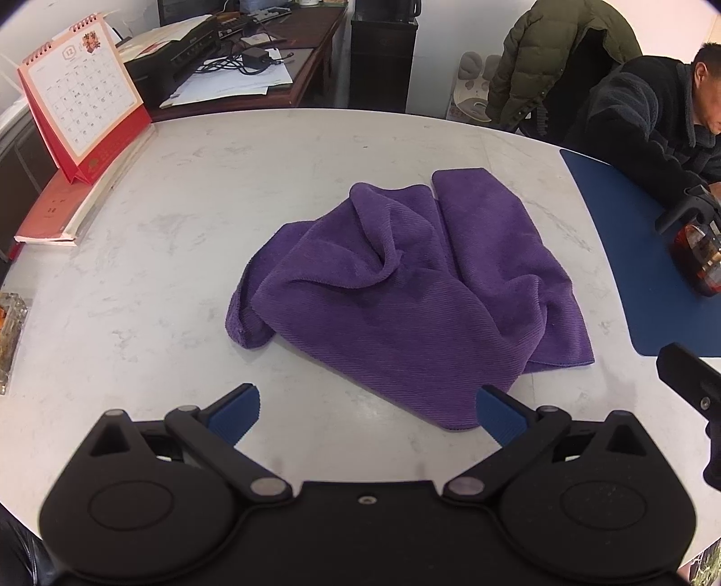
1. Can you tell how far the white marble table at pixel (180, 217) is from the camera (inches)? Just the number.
14.3
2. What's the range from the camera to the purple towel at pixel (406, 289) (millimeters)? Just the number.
303
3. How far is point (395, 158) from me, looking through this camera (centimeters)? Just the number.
42.4
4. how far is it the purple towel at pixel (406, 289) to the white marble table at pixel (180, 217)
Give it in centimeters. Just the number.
29.2
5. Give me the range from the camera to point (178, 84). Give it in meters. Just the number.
0.572
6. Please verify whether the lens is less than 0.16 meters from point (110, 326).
No
